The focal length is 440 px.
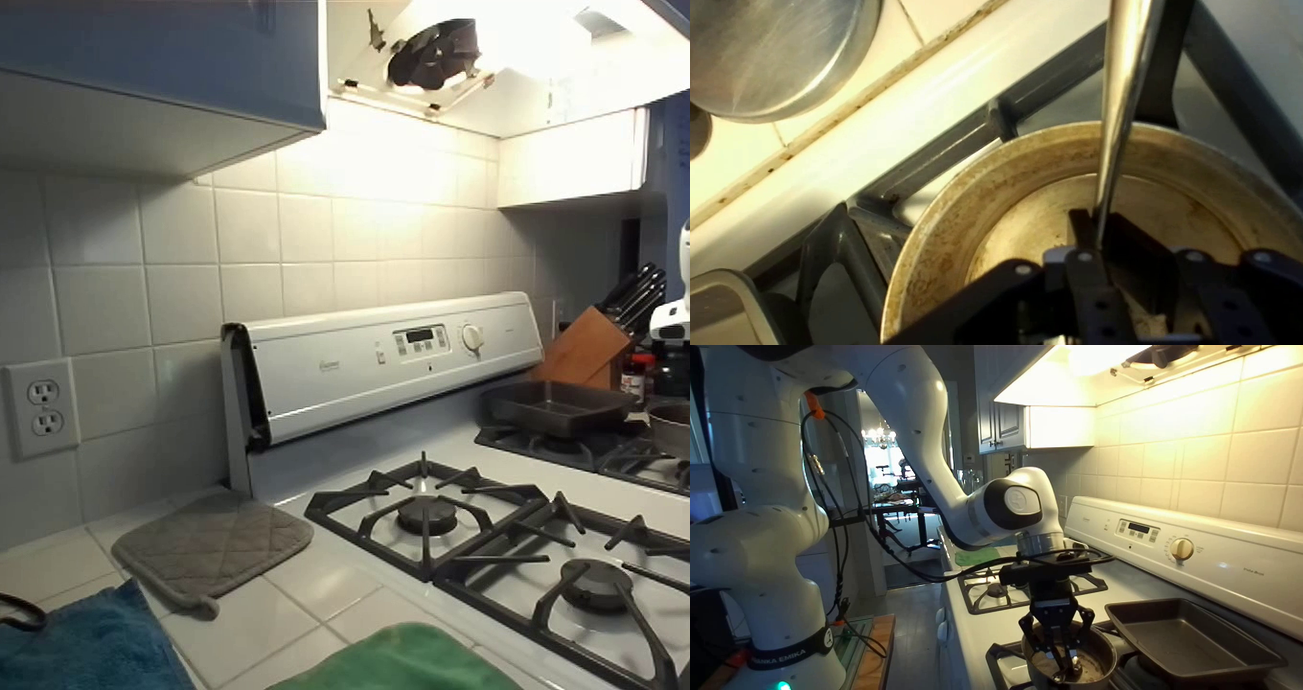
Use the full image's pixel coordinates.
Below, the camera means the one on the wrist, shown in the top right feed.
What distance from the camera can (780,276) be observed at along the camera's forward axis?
0.992 ft

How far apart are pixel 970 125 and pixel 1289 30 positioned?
0.173 m

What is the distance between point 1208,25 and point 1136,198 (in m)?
0.107

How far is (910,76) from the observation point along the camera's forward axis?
27.7cm

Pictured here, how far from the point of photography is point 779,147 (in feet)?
0.977

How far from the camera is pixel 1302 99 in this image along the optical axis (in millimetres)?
207

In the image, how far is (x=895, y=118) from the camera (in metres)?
0.280

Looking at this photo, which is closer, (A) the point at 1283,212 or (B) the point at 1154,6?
(B) the point at 1154,6

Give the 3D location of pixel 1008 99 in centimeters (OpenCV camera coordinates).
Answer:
(0.8, -4.2, 25.3)

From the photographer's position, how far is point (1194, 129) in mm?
225

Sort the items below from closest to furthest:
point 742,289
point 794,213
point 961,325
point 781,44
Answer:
1. point 961,325
2. point 742,289
3. point 781,44
4. point 794,213

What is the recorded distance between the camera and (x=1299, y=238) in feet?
0.443

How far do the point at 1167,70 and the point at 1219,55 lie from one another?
8.4 cm

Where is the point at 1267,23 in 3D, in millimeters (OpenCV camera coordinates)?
(136, -75, 214)

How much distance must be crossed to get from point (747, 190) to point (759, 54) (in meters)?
0.098

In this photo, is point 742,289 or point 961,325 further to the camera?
point 742,289

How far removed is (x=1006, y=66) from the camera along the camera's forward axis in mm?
259
